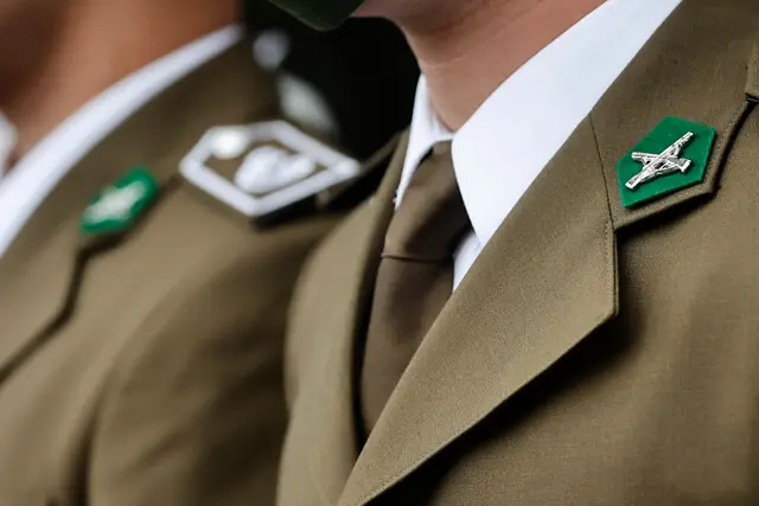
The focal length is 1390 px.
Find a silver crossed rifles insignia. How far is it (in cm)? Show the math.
Position in the image: (661, 162)
Endpoints: (625, 184), (694, 135)
Span in pixels = √((694 − 625)² + (184 − 135)²) = 85 px
True span ≈ 2.8 cm
Distance from the camera = focal length × true span / span in pixels = 1390 × 2.8 / 85 = 45.8 cm
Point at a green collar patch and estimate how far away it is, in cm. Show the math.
Position in the image: (665, 161)
Endpoints: (620, 193), (713, 128)
Span in pixels = √((713 − 620)² + (193 − 128)²) = 113 px
True span ≈ 3.8 cm
Distance from the camera = focal length × true span / span in pixels = 1390 × 3.8 / 113 = 46.7 cm
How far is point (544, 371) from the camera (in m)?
0.466
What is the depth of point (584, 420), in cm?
46.4
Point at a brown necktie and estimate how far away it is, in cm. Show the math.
Position in the image: (410, 277)
Endpoints: (365, 431), (448, 142)
Span in pixels = √((448 − 365)² + (431 − 142)²) = 301 px
True span ≈ 11.9 cm
Distance from the camera = focal length × true span / span in pixels = 1390 × 11.9 / 301 = 55.0 cm
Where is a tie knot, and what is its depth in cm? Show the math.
Position in the image: (428, 212)
Endpoints: (414, 260), (450, 142)
Span in pixels = √((450 − 414)² + (260 − 142)²) = 123 px
True span ≈ 4.8 cm
Distance from the camera = focal length × true span / span in pixels = 1390 × 4.8 / 123 = 54.2 cm
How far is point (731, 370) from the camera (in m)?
0.442
